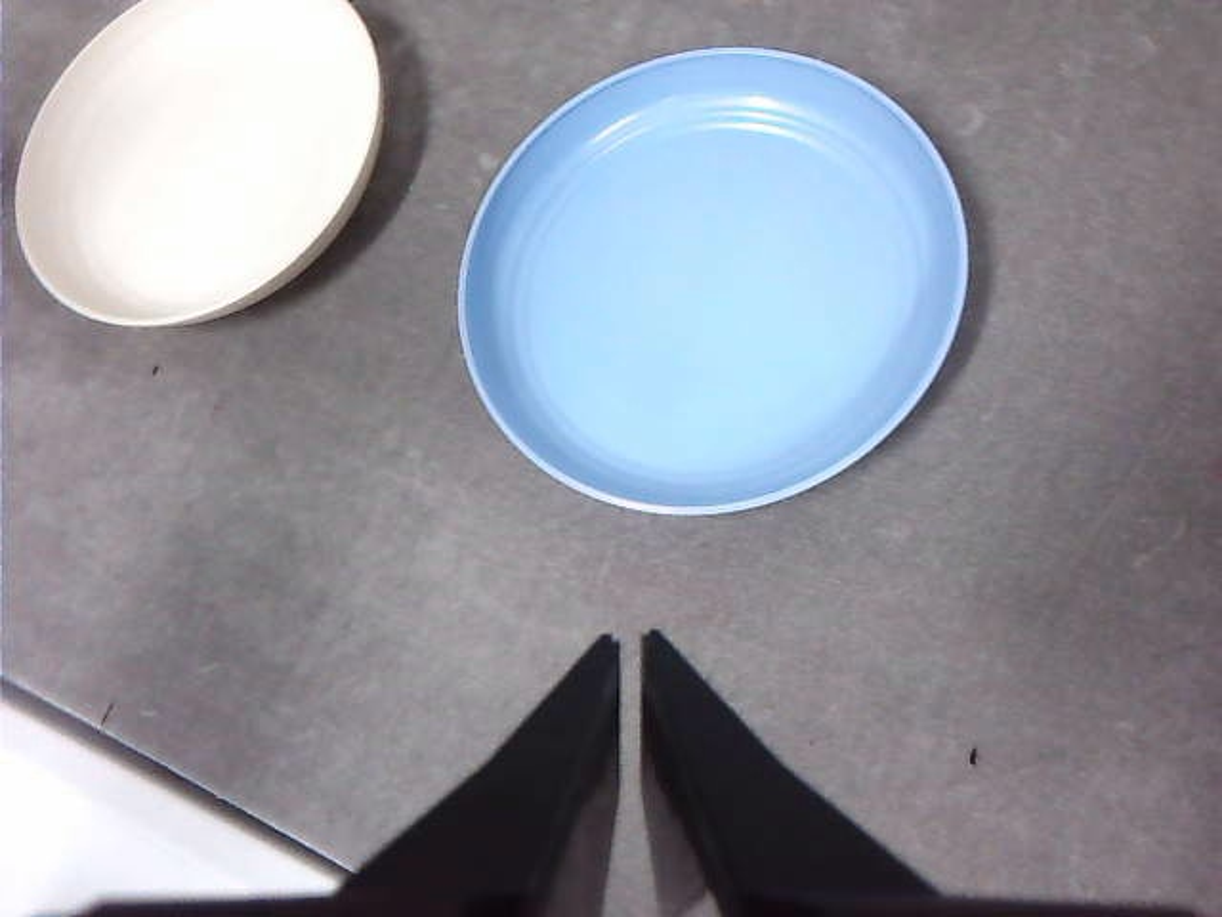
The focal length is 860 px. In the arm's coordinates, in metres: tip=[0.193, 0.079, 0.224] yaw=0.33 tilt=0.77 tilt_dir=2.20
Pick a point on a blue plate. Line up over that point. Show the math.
Blue plate: at (715, 276)
Going straight down, the gripper lands at: (781, 732)
Offset right in the picture ≈ -0.015 m
Offset up in the picture ≈ 0.181 m
Picture right, in the arm's axes = (cos(yaw), sin(yaw)) = (cos(0.33), sin(0.33)) = (0.946, 0.324)
Picture up, in the arm's axes = (-sin(yaw), cos(yaw)) = (-0.324, 0.946)
Move = offset right × picture right + offset up × picture up = -0.015 × (0.946, 0.324) + 0.181 × (-0.324, 0.946) = (-0.073, 0.166) m
Target = tip + move = (0.193, 0.079) + (-0.073, 0.166) = (0.120, 0.245) m
Distance to move = √((-0.073)² + 0.166²) = 0.181 m
Lined up to begin with (within 0.02 m)? 0.181 ≥ 0.02, so no
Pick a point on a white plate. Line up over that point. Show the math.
White plate: at (199, 155)
Going straight down, the gripper lands at: (781, 732)
Offset right in the picture ≈ -0.278 m
Offset up in the picture ≈ 0.284 m
Picture right, in the arm's axes = (cos(yaw), sin(yaw)) = (cos(0.33), sin(0.33)) = (0.946, 0.324)
Picture up, in the arm's axes = (-sin(yaw), cos(yaw)) = (-0.324, 0.946)
Move = offset right × picture right + offset up × picture up = -0.278 × (0.946, 0.324) + 0.284 × (-0.324, 0.946) = (-0.355, 0.179) m
Target = tip + move = (0.193, 0.079) + (-0.355, 0.179) = (-0.162, 0.258) m
Distance to move = √((-0.355)² + 0.179²) = 0.398 m
Lined up to begin with (within 0.02 m)? 0.398 ≥ 0.02, so no
